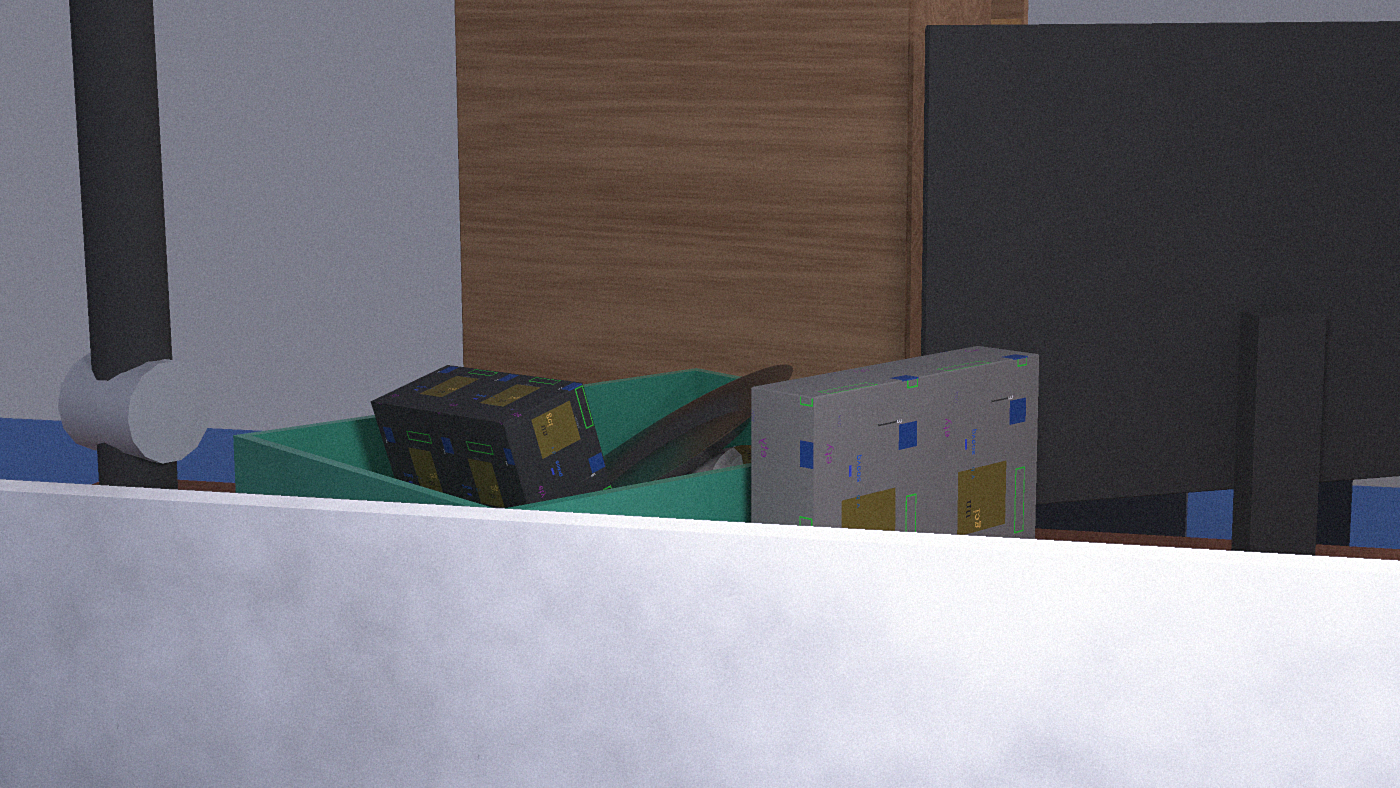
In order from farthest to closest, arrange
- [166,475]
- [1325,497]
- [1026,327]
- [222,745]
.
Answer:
[1325,497]
[166,475]
[1026,327]
[222,745]

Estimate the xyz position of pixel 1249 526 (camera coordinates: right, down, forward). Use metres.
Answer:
(0.398, 0.096, 1.586)

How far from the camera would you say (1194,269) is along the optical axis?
1566 millimetres

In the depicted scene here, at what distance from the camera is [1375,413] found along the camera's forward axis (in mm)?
1632

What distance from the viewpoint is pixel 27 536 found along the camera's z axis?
96.0cm

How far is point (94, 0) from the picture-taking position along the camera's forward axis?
160.9 cm

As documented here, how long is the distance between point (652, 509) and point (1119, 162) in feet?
1.520

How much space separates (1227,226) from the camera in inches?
61.74

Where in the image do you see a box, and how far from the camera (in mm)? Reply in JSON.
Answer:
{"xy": [492, 436], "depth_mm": 1342}

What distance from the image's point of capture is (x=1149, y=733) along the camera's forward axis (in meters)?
0.845

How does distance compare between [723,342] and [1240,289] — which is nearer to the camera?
[1240,289]

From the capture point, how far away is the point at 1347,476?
1.634 meters

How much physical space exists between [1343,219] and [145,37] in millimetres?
893

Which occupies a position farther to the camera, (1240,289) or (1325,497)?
(1325,497)

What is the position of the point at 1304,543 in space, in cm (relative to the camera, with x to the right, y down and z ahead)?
(44.2, 10.9, 160.1)

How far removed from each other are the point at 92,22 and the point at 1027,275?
70.7cm

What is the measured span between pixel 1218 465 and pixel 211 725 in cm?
88.1

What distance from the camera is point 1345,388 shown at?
162.0 centimetres

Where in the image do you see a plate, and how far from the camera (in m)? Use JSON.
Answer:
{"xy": [689, 432], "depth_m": 1.546}
